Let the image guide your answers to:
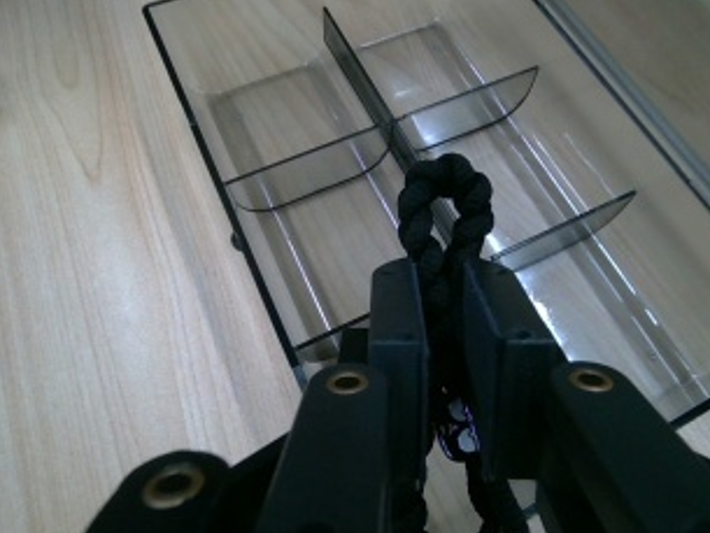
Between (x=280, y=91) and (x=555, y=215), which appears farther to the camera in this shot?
(x=280, y=91)

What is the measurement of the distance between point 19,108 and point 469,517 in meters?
0.230

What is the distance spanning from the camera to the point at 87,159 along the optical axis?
0.204 m

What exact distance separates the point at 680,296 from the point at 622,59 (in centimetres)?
11.4

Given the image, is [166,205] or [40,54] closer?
[166,205]

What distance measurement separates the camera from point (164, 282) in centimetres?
18.3

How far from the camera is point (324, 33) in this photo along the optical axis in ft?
0.743

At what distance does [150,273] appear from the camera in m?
0.184

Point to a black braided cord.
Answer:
(443,212)

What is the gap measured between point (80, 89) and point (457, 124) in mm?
156

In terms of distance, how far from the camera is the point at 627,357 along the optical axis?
16.5 cm

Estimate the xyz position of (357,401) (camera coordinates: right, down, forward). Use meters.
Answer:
(0.000, 0.017, 0.065)

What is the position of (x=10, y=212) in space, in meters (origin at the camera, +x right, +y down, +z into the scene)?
(-0.126, -0.020, 0.196)

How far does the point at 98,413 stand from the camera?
0.166m

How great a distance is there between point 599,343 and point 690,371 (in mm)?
32

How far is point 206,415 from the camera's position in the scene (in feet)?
0.539

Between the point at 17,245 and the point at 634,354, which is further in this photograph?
the point at 17,245

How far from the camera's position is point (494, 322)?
77 millimetres
